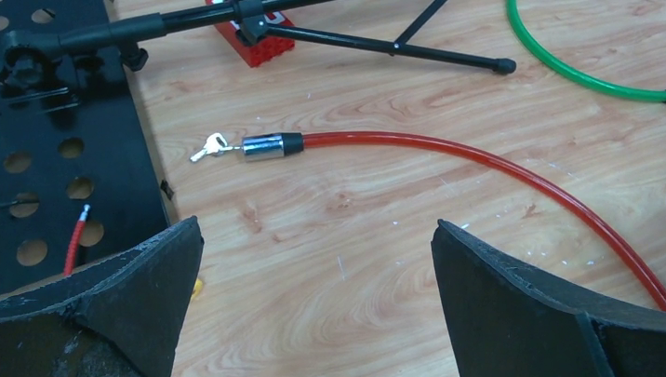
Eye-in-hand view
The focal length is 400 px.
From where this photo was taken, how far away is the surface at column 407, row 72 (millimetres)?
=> I'd say 486 mm.
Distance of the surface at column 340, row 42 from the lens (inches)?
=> The surface at column 340, row 42 sits about 16.8 in away.
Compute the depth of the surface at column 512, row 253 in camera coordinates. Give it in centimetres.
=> I'd estimate 39.5 cm.
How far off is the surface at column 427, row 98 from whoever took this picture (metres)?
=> Estimated at 0.471 m.
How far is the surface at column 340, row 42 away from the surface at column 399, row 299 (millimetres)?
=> Just about 267 mm.
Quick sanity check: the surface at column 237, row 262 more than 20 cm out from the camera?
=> yep
